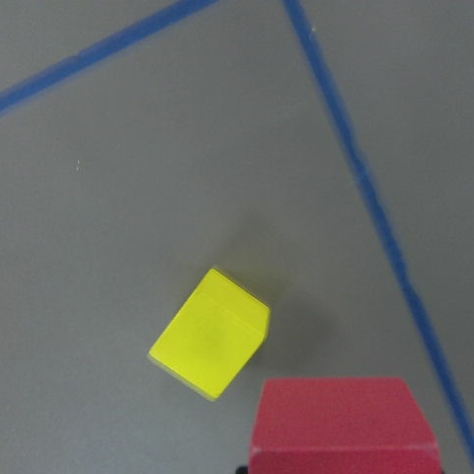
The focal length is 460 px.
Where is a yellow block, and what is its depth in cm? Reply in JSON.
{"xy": [219, 326], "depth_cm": 26.3}
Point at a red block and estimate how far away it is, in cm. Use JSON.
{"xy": [318, 425], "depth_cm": 12.4}
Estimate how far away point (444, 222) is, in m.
0.309
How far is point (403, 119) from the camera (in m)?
0.296
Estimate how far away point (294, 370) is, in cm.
32.6
